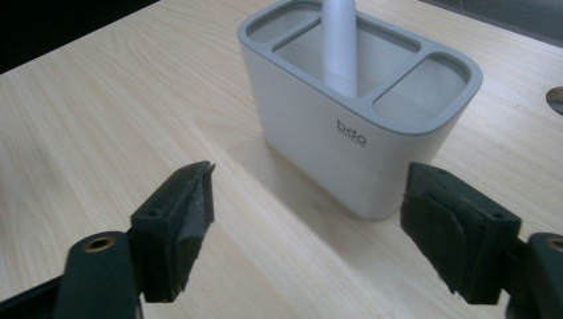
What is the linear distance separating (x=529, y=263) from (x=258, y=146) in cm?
23.7

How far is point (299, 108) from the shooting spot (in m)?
0.187

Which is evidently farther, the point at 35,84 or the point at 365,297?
the point at 35,84

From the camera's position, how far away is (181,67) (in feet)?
1.184

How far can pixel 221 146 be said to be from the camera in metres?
0.286

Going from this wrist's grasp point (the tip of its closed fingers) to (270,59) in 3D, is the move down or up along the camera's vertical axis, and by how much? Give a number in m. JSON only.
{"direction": "up", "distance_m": 0.068}

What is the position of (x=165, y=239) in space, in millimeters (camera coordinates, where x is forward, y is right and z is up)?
(66, -26, -18)

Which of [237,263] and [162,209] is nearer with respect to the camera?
[162,209]

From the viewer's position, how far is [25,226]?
25.4 centimetres

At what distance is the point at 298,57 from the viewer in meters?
0.208

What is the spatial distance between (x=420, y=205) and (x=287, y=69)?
0.368 ft

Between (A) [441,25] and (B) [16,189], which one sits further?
(A) [441,25]

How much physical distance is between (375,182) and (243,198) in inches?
4.64

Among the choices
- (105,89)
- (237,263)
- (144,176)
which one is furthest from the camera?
(105,89)

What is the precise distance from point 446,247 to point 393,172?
0.093 metres

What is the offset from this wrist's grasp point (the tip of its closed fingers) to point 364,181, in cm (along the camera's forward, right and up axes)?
(7.4, 4.5, -0.8)

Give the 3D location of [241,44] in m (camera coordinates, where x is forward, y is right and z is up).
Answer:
(0.192, -0.027, 0.077)

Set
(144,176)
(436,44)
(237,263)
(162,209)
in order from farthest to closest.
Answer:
(144,176)
(237,263)
(436,44)
(162,209)

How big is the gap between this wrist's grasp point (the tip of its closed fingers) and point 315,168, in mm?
120

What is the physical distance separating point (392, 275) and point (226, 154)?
0.175 m

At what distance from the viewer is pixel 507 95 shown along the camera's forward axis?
0.296 m

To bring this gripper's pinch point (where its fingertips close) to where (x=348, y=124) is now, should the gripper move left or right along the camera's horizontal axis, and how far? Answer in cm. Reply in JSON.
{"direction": "right", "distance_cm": 2.8}

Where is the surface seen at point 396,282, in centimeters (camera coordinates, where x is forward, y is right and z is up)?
(20.5, 8.2, -8.8)

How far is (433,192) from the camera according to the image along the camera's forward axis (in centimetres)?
8.3

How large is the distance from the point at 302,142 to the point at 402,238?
4.23 inches

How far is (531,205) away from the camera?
0.228 metres

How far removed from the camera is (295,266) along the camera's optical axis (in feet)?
0.712
